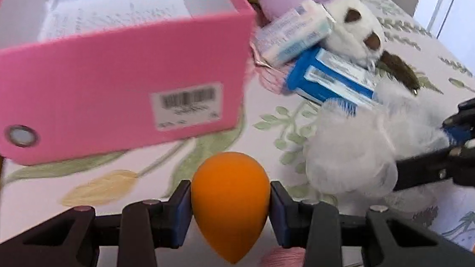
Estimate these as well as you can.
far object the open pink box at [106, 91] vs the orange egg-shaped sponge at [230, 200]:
The open pink box
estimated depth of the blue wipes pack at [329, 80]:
274 mm
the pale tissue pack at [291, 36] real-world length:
86 mm
